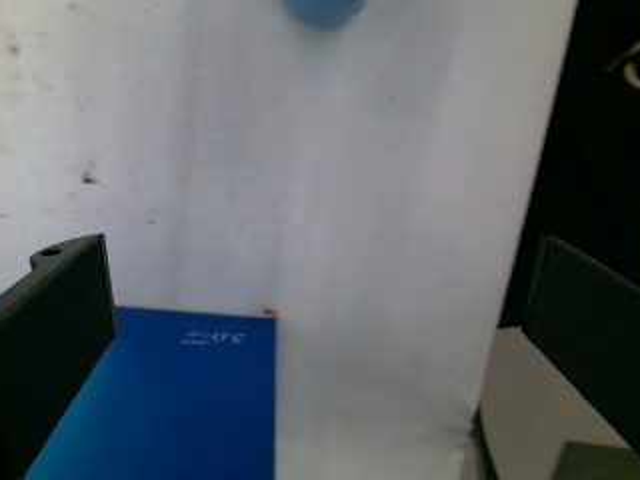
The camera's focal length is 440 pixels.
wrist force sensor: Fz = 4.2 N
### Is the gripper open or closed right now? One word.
Open

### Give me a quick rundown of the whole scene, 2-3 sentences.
Two dark gripper fingers come in from the left and right over a scuffed, whitish surface. A blue panel with small printing is at lower left, and part of a rounded light-blue object shows at the top edge. The right side is mostly very dark, with a pale surface below.

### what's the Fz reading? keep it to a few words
4.2 N

### how far between the spot at pixel (469, 109) and the spot at (157, 399)
I'd say 21.9 centimetres.

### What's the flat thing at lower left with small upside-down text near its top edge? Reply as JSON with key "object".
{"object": "blue panel, possibly a box or book cover"}

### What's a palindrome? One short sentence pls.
A palindrome is a word or phrase that reads the same forwards and backwards, like "level".

